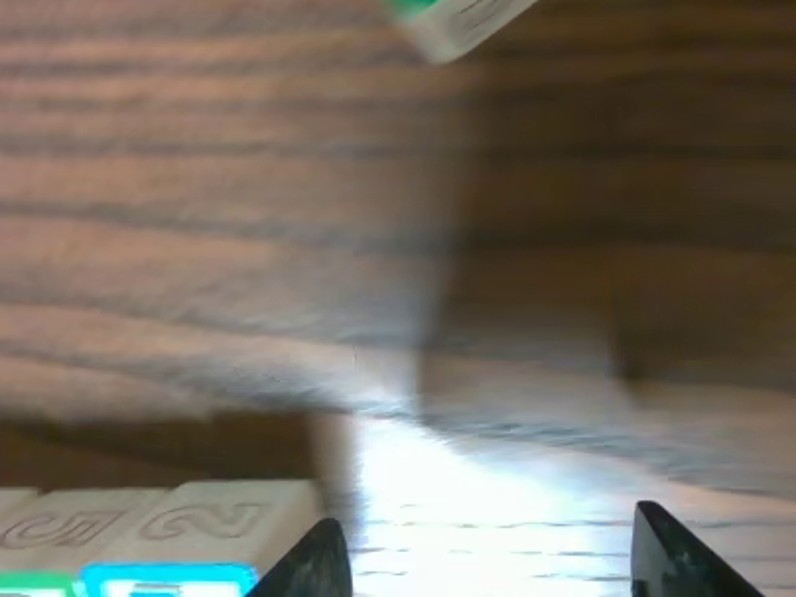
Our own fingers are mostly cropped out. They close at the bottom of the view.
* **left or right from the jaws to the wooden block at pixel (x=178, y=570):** left
